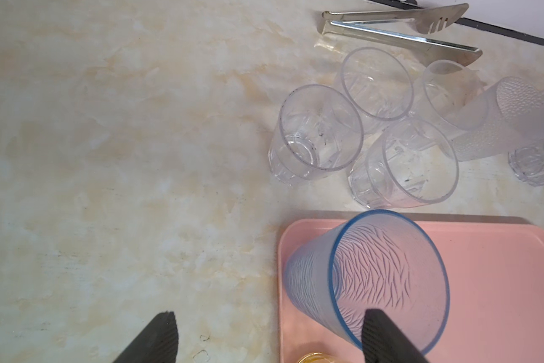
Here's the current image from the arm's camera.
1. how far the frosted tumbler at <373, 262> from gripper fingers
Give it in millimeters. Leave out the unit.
183
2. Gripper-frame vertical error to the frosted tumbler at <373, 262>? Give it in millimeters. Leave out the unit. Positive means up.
-94
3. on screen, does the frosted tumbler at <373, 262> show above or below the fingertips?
above
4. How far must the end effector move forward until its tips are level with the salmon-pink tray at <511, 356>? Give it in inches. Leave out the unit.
5.3
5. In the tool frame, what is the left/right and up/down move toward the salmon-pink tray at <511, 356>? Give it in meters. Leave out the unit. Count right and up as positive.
[+0.282, -0.238]
